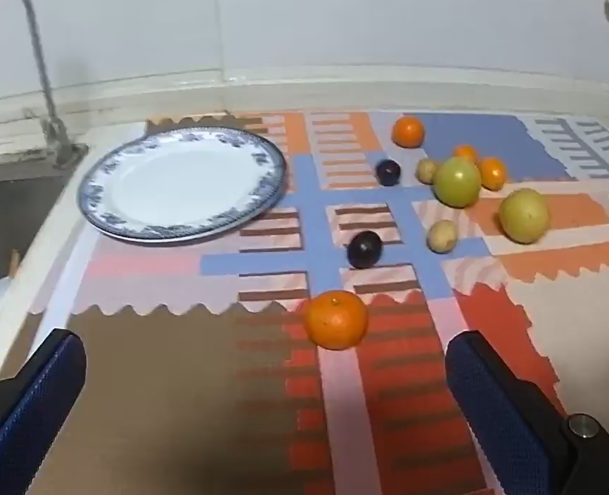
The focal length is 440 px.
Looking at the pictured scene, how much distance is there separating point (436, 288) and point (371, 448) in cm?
14.4

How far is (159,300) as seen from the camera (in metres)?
0.319

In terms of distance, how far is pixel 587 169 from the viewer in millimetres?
486

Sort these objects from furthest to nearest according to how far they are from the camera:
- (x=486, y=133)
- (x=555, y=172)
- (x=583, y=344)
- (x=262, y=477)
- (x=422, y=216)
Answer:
(x=486, y=133), (x=555, y=172), (x=422, y=216), (x=583, y=344), (x=262, y=477)

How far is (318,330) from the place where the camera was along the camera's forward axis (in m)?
0.280

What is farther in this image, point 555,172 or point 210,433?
point 555,172

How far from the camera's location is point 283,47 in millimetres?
545

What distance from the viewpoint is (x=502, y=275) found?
34.2 centimetres

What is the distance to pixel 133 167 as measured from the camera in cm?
45.7

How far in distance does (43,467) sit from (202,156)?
0.366m

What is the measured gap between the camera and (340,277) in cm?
34.2

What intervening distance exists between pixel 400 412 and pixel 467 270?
14.7cm

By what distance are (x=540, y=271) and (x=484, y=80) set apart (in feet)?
1.222

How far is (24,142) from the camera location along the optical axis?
21.18 inches

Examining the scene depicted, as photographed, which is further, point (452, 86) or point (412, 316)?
point (452, 86)

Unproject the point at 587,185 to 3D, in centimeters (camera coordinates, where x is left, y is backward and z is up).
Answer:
(-35.2, -45.5, 6.7)

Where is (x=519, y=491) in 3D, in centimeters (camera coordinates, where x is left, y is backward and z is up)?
(-4.4, -7.0, -4.9)

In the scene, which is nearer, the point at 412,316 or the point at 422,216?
the point at 412,316

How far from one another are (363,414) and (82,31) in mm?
571

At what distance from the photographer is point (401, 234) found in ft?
1.255

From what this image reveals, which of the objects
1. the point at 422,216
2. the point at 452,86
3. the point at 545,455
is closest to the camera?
the point at 545,455

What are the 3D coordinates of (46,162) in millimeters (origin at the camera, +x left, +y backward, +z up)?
(352, -515, 112)
